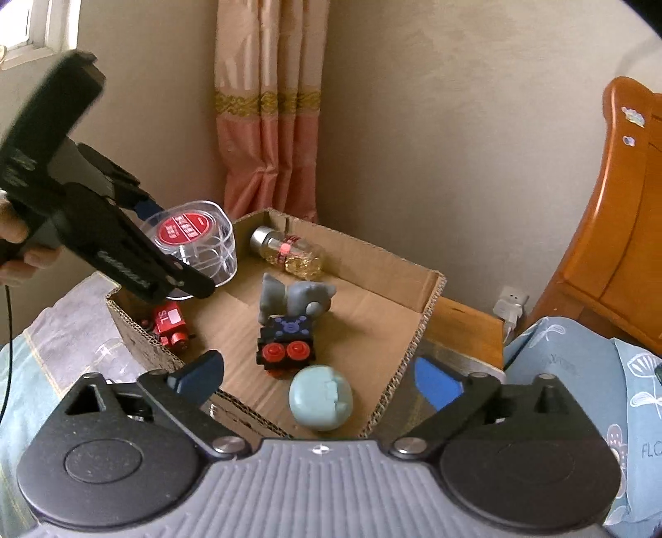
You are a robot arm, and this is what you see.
> Using clock directions with 12 straight ahead, is the red toy nearer 3 o'clock or 9 o'clock for someone in front of the camera facing it? Return JSON.
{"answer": "3 o'clock"}
> Which thirds line could the red toy reach without crossing the centre of the frame: right or left? Return JSON.
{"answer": "left"}
